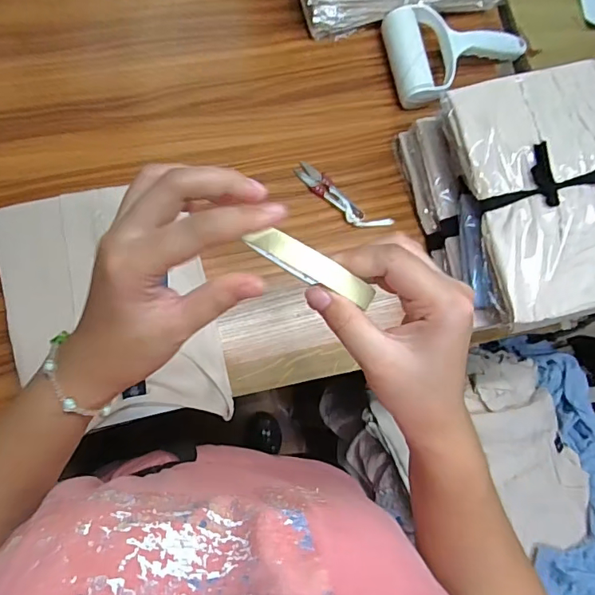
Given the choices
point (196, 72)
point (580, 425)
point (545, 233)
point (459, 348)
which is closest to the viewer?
point (459, 348)

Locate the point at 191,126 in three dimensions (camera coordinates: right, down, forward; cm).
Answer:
(-13.8, -21.3, 61.9)

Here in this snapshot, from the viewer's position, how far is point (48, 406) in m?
0.24

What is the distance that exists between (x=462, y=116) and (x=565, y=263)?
0.18 meters

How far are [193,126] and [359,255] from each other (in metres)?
0.45

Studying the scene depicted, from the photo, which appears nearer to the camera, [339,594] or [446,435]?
[339,594]

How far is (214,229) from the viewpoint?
21.4 cm

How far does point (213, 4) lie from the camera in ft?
2.11

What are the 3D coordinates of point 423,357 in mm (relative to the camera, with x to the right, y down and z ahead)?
(63, 32, 249)

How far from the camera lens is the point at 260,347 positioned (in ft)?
1.81

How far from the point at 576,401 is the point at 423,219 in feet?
1.85

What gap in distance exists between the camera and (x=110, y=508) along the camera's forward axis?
23.4 cm

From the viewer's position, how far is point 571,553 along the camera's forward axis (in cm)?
83.7

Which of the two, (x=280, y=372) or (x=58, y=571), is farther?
(x=280, y=372)

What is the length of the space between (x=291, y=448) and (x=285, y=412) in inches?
4.43

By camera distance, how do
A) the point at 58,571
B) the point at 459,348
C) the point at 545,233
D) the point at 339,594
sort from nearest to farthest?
the point at 58,571 < the point at 339,594 < the point at 459,348 < the point at 545,233

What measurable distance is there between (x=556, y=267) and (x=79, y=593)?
1.655ft

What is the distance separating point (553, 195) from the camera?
526 mm

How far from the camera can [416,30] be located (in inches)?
25.67

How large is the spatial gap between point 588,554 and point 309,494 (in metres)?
0.81

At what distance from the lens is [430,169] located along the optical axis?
60.2cm

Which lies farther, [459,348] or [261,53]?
[261,53]

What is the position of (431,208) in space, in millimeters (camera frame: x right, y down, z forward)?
(155, -102, 607)
